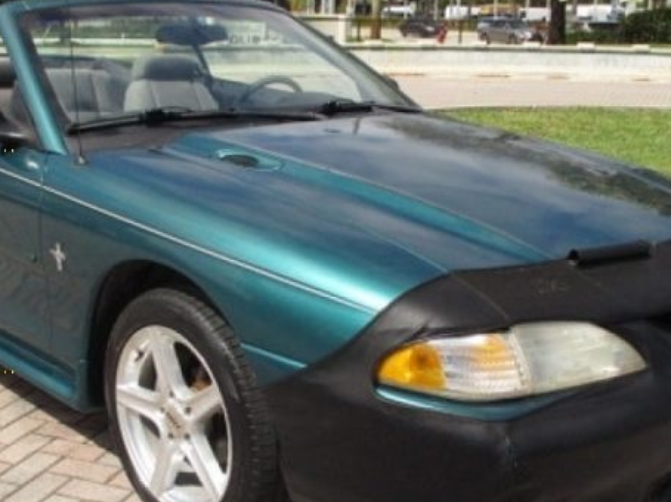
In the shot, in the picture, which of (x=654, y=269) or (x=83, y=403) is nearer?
(x=654, y=269)

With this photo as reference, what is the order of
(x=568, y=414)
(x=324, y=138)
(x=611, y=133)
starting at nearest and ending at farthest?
(x=568, y=414) < (x=324, y=138) < (x=611, y=133)

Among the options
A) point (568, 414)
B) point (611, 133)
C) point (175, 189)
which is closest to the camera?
point (568, 414)

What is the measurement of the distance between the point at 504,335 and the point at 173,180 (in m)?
1.12

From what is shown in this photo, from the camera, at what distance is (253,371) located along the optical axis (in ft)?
8.64

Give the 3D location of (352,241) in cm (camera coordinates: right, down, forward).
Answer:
(4, -2, 262)

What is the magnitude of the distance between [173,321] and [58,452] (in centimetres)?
109

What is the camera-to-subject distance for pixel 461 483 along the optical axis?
2364mm

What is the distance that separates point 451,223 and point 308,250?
42cm

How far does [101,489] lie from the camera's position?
11.1 ft

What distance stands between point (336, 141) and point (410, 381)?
1.30 meters

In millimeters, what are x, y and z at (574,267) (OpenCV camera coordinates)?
(584, 43, 2630)

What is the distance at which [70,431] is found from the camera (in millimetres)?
3827

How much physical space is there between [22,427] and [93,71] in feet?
4.35

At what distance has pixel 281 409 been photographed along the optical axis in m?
2.57

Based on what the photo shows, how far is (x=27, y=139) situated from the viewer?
11.1 ft

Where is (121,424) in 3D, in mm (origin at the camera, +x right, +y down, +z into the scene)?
(-647, 526, 3177)

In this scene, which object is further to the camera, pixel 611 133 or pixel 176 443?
pixel 611 133

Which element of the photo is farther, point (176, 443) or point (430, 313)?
point (176, 443)

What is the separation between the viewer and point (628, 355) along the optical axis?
2.50 meters

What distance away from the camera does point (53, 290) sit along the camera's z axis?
129 inches

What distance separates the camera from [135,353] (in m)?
3.07

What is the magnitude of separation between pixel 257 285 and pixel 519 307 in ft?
2.09
